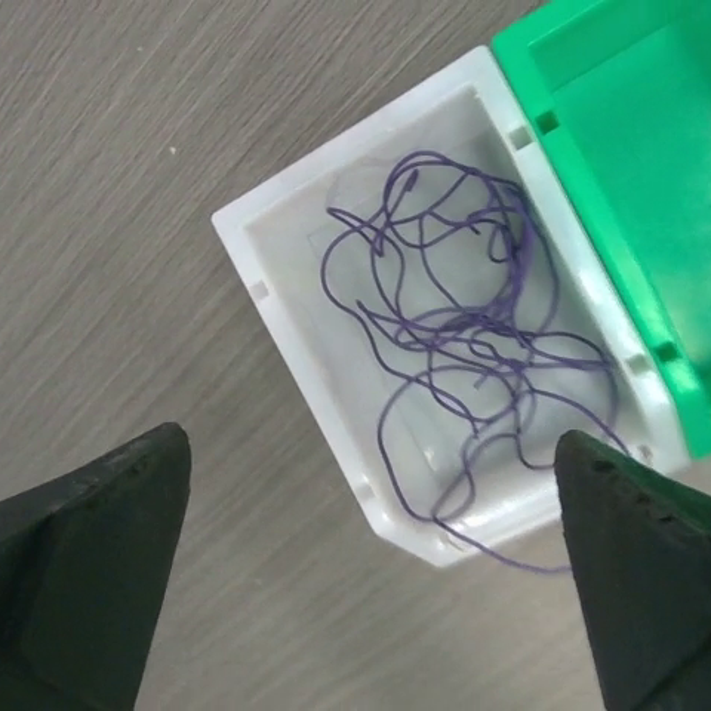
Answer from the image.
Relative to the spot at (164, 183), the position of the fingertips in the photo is lower.
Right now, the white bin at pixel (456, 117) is 14.6 cm from the gripper tips.
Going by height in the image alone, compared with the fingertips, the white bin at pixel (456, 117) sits higher.
